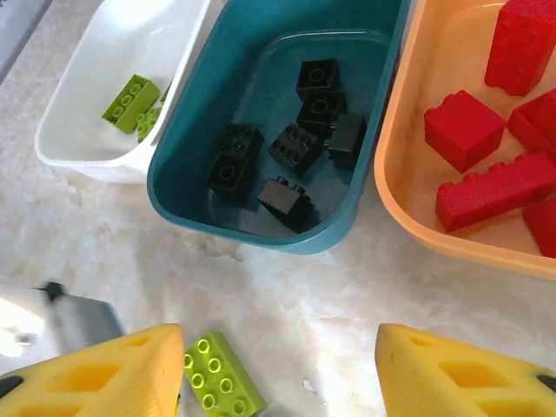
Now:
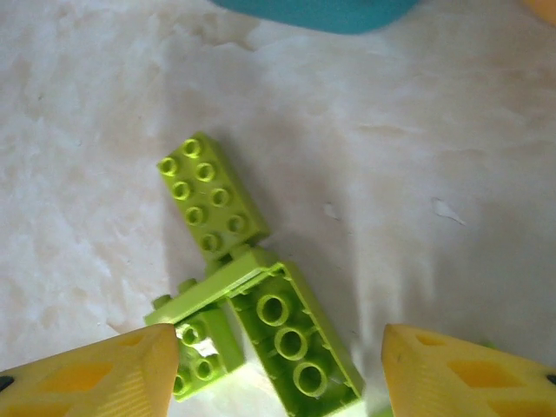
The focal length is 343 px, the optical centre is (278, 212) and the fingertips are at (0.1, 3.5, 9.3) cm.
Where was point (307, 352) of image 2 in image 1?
out of view
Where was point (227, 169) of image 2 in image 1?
[229, 359]
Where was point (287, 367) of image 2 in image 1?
out of view
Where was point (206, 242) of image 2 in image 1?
out of view
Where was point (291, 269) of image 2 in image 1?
out of view
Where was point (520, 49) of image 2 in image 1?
[416, 259]
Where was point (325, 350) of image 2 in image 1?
out of view
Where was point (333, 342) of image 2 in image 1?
out of view
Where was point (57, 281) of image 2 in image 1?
out of view
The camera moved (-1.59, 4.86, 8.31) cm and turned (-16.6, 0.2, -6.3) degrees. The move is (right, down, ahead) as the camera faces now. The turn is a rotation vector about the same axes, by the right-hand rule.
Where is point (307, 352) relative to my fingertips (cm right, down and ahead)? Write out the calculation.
In image 1: out of view, so can't triangulate
Depth by eye ≈ 14.4 cm
Right of the camera = (x - centre x) · depth / focal length = (307 - 278) · 14.4 / 343 = 1.2 cm
Down from the camera = (y - centre y) · depth / focal length = (352 - 212) · 14.4 / 343 = 5.9 cm
From the fingertips = (right, down, depth) - fingertips = (1.2, 5.9, 14.4) - (0.1, 3.5, 9.3) = (1.1, 2.4, 5.1) cm
Between the fingers? no
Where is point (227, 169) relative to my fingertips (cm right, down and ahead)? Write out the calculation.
In image 1: (229, 359)
Lens distortion: small
With the camera's turn undone = (229, 359) rotated by (16.6, -0.2, 6.3) degrees = (222, 246)
Disparity in y = 246 - 169 = 77 px
Pixels from centre = 246 - 212 = 34 px
Depth = (focal length · move down - pixels from centre · move ahead) / disparity = (343 · 4.86 - 34 · 8.31) / 77 = (1666.98 - 282.54) / 77 = 1384.44 / 77 = 18.0 cm
Right of the camera = (x - centre x) · depth / focal length = (227 - 278) · 18.0 / 343 = -2.7 cm
Down from the camera = (y - centre y) · depth / focal length = (169 - 212) · 18.0 / 343 = -2.3 cm
From the fingertips = (right, down, depth) - fingertips = (-2.7, -2.3, 18.0) - (0.1, 3.5, 9.3) = (-2.8, -5.8, 8.7) cm
Between the fingers? no
